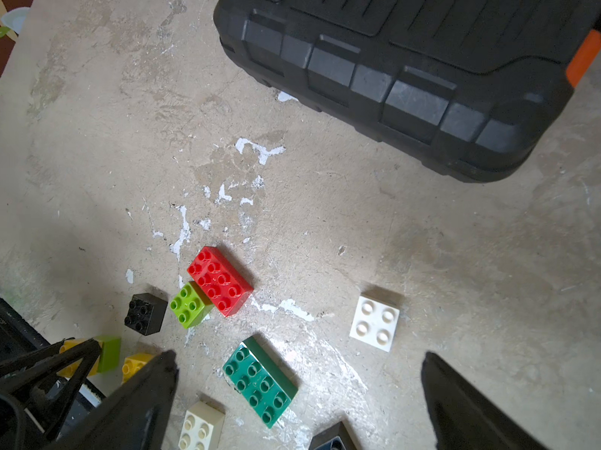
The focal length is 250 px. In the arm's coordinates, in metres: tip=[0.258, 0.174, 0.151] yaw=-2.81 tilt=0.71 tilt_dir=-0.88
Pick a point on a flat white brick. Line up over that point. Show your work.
Flat white brick: at (375, 327)
Going straight down, the gripper lands at: (341, 315)
Error right in the image: about 0.029 m
Error up in the image: about -0.005 m
Image right, in the arm's axes = (cos(yaw), sin(yaw)) = (cos(-2.81), sin(-2.81)) = (-0.946, -0.326)
Image up, in the arm's axes = (-sin(yaw), cos(yaw)) = (0.326, -0.946)
Move = error right * image right + error up * image up = 0.029 * (-0.946, -0.326) + (-0.005) * (0.326, -0.946) = (-0.029, -0.005) m
Target = tip + move = (0.258, 0.174) + (-0.029, -0.005) = (0.229, 0.169) m
Length of the move = sqrt((-0.029)^2 + (-0.005)^2) = 0.029 m
Lined up before moving (within 0.02 m)? 0.029 >= 0.02, so no
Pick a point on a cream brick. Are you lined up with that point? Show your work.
Cream brick: at (201, 426)
Going straight down, the gripper lands at: (341, 315)
Error right in the image: about -0.128 m
Error up in the image: about -0.096 m
Image right, in the arm's axes = (cos(yaw), sin(yaw)) = (cos(-2.81), sin(-2.81)) = (-0.946, -0.326)
Image up, in the arm's axes = (-sin(yaw), cos(yaw)) = (0.326, -0.946)
Move = error right * image right + error up * image up = -0.128 * (-0.946, -0.326) + (-0.096) * (0.326, -0.946) = (0.090, 0.133) m
Target = tip + move = (0.258, 0.174) + (0.090, 0.133) = (0.348, 0.307) m
Length of the move = sqrt(0.090^2 + 0.133^2) = 0.161 m
Lined up (within 0.02 m)? 0.161 >= 0.02, so no
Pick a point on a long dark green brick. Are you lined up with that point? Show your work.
Long dark green brick: at (260, 383)
Going straight down, the gripper lands at: (341, 315)
Error right in the image: about -0.068 m
Error up in the image: about -0.054 m
Image right, in the arm's axes = (cos(yaw), sin(yaw)) = (cos(-2.81), sin(-2.81)) = (-0.946, -0.326)
Image up, in the arm's axes = (-sin(yaw), cos(yaw)) = (0.326, -0.946)
Move = error right * image right + error up * image up = -0.068 * (-0.946, -0.326) + (-0.054) * (0.326, -0.946) = (0.047, 0.073) m
Target = tip + move = (0.258, 0.174) + (0.047, 0.073) = (0.305, 0.247) m
Length of the move = sqrt(0.047^2 + 0.073^2) = 0.087 m
Lined up (within 0.02 m)? 0.087 >= 0.02, so no
